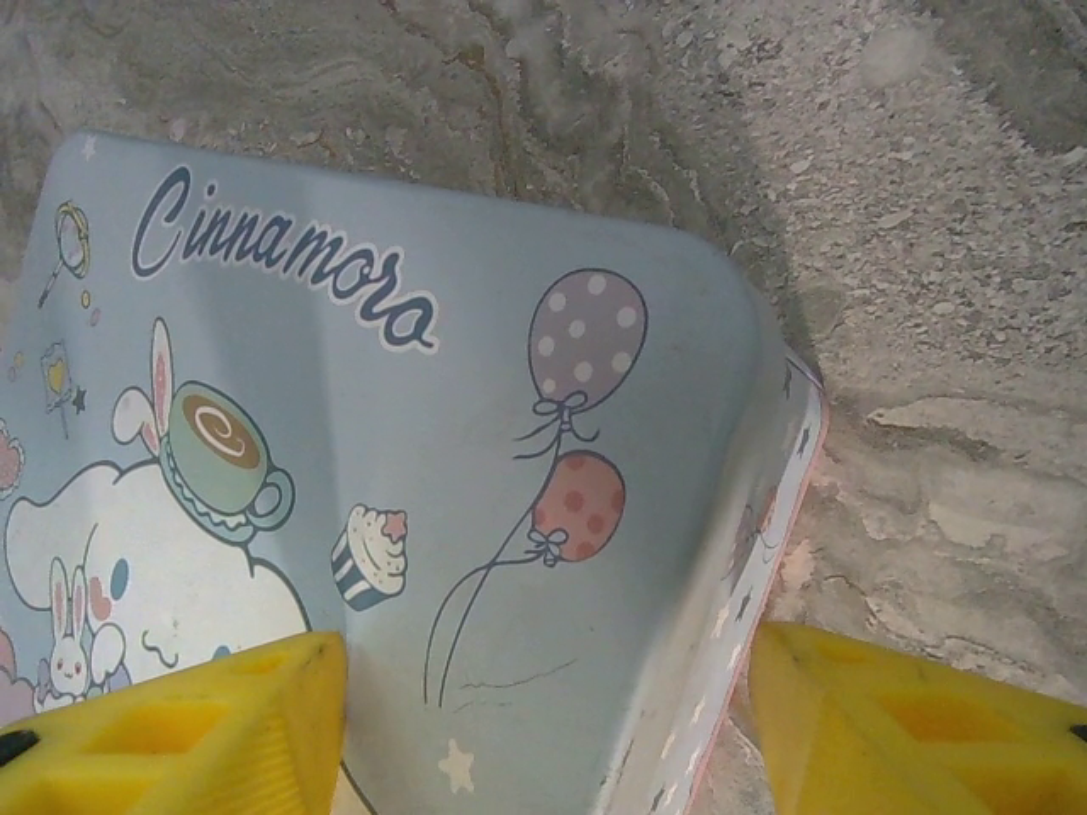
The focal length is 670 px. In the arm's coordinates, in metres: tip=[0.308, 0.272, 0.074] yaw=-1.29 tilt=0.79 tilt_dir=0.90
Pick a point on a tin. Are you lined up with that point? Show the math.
Tin: pixel (425, 408)
Going straight down, the gripper lands at: (553, 659)
Offset right in the picture ≈ -0.011 m
Offset up in the picture ≈ 0.035 m
Picture right, in the arm's axes = (cos(yaw), sin(yaw)) = (cos(-1.29), sin(-1.29)) = (0.277, -0.961)
Picture up, in the arm's axes = (-sin(yaw), cos(yaw)) = (0.961, 0.277)
Move = offset right * picture right + offset up * picture up = -0.011 * (0.277, -0.961) + 0.035 * (0.961, 0.277) = (0.031, 0.020) m
Goal = tip + move = (0.308, 0.272) + (0.031, 0.020) = (0.339, 0.292) m
Distance to move = sqrt(0.031^2 + 0.020^2) = 0.037 m
Lined up (within 0.02 m)? 0.037 >= 0.02, so no
